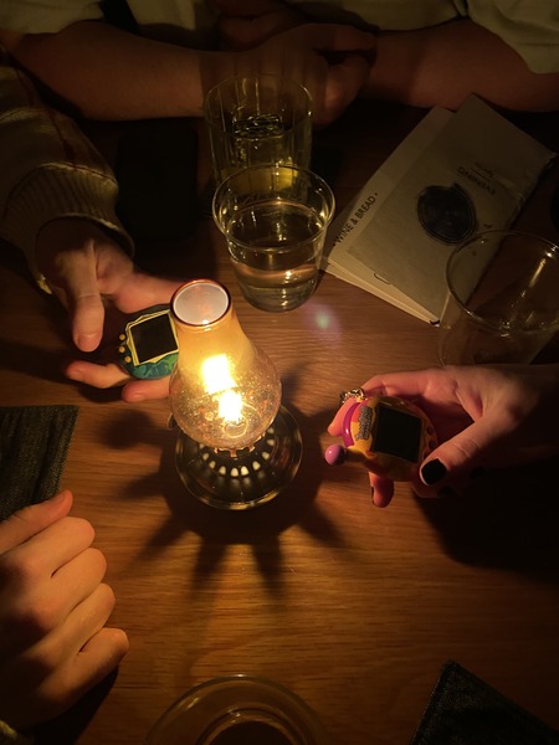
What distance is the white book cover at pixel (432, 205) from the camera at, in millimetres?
591 millimetres
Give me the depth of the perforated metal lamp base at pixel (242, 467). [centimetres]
49.2 centimetres
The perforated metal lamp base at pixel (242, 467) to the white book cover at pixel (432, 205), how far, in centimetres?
25.6 centimetres
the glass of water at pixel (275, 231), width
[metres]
0.075 metres
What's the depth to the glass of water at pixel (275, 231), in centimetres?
57.6 centimetres
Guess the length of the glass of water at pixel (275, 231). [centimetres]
10.7 centimetres
